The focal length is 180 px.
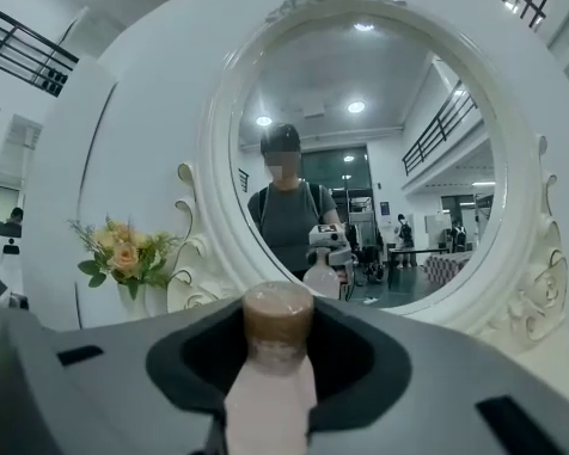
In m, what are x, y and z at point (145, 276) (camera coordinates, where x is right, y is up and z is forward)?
(-0.239, -0.089, 0.263)

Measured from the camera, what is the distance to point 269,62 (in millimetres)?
272

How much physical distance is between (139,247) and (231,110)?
27.7 centimetres

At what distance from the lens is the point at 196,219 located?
255mm

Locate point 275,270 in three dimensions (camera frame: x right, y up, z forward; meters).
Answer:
(-0.011, -0.053, 0.219)

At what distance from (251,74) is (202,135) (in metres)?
0.157

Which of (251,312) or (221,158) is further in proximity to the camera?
(221,158)

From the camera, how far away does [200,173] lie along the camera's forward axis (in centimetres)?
24.7

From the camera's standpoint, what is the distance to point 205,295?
0.231 meters

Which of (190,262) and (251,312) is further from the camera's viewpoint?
(190,262)

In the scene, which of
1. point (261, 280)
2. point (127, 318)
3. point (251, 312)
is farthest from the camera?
point (127, 318)

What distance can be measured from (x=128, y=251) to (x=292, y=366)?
0.279 metres

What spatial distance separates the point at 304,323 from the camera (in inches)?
3.60

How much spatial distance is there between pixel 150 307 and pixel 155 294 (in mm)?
29

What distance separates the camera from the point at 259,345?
93 mm

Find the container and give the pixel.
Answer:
[270,385]

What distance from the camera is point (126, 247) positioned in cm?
22.7

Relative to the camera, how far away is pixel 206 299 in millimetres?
228
